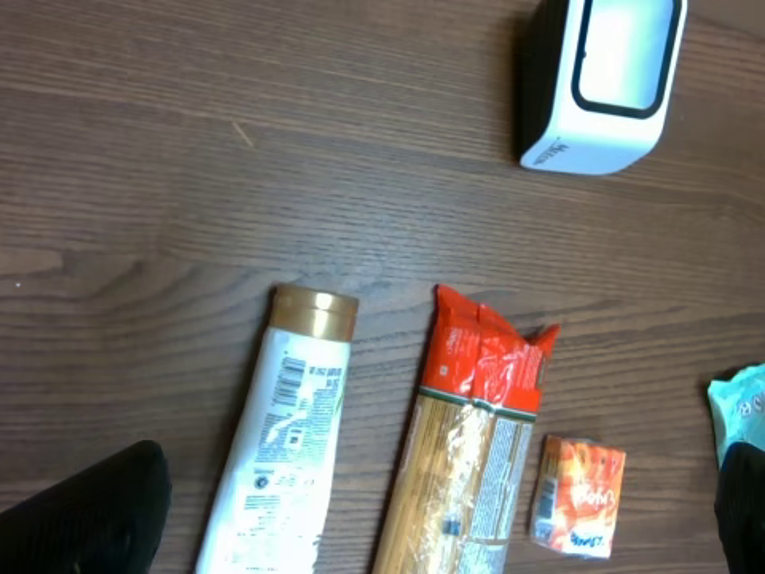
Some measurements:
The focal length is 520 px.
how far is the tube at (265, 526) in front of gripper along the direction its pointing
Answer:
127 mm
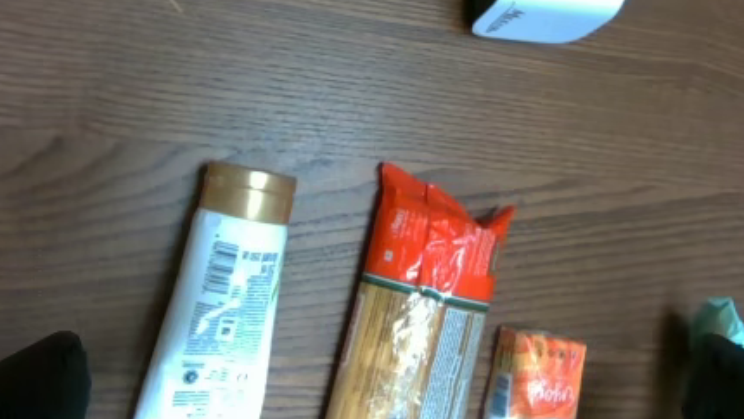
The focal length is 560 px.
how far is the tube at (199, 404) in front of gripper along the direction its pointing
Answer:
132 mm
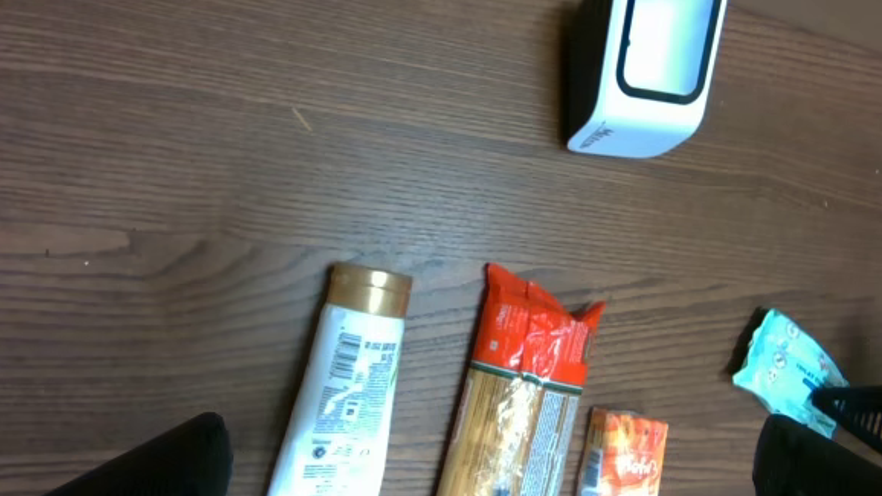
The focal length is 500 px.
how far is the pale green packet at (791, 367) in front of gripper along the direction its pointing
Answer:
279 mm
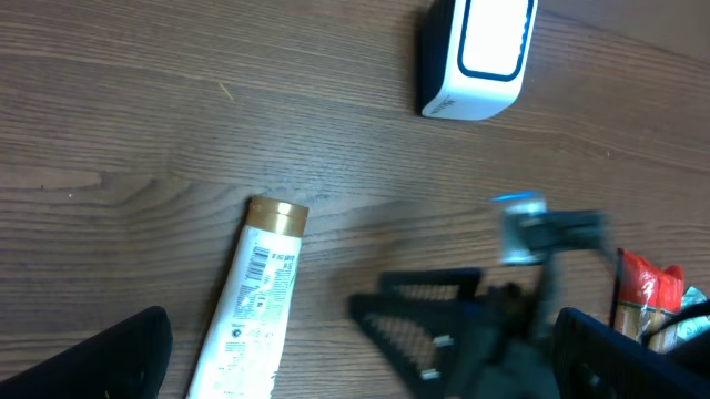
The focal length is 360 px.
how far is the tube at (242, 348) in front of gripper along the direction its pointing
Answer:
133 mm
